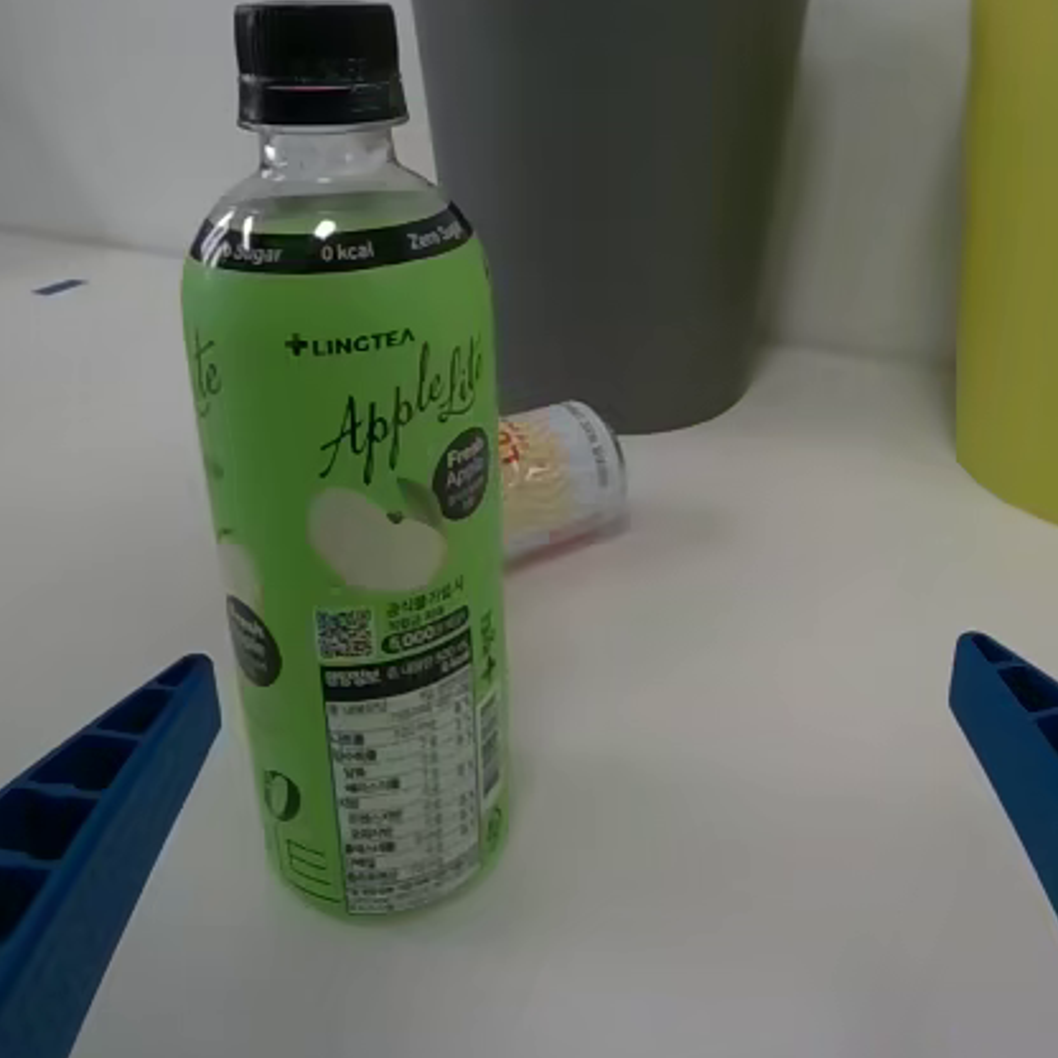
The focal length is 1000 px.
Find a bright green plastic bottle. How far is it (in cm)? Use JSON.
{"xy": [342, 344], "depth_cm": 18.1}
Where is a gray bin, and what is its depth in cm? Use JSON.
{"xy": [616, 158], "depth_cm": 43.5}
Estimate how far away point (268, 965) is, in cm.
23.0
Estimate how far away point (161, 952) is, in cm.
23.3
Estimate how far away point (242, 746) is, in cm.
29.5
